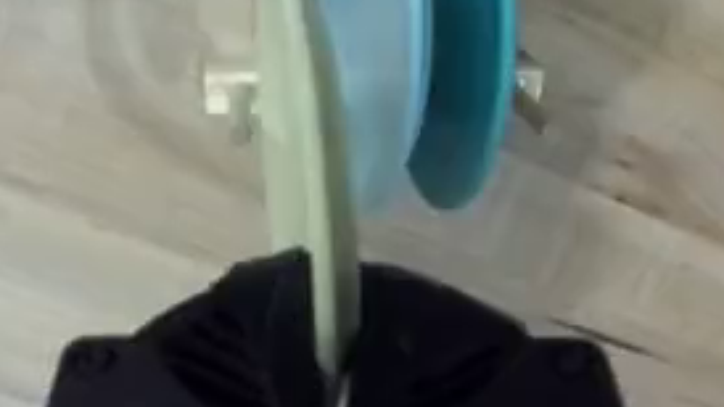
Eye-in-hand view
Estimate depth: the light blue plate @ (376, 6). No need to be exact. It's about 28 cm away.
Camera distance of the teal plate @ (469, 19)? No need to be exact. Approximately 26 cm.
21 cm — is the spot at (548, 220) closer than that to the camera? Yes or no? no
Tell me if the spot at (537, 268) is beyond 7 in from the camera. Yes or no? yes
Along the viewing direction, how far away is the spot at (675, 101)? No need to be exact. The spot at (675, 101) sits about 39 cm away.
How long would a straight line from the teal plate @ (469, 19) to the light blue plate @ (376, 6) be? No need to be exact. Looks like 3 cm.
